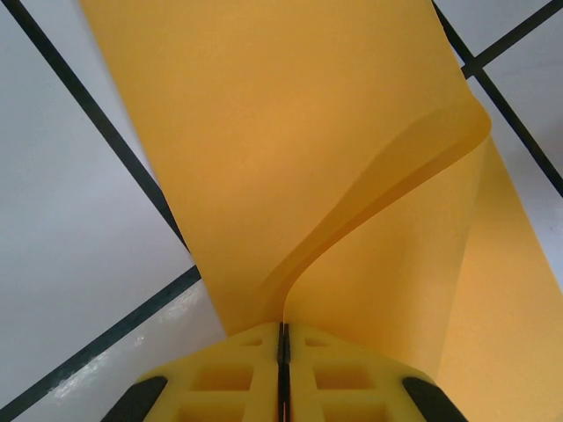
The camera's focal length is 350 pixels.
estimated depth of pixel 424,274: 98 millimetres
estimated depth of pixel 425,203: 100 millimetres
depth to pixel 428,97: 103 millimetres
distance between pixel 44,166 and pixel 425,203: 106 millimetres
estimated depth of pixel 544,360: 103 millimetres
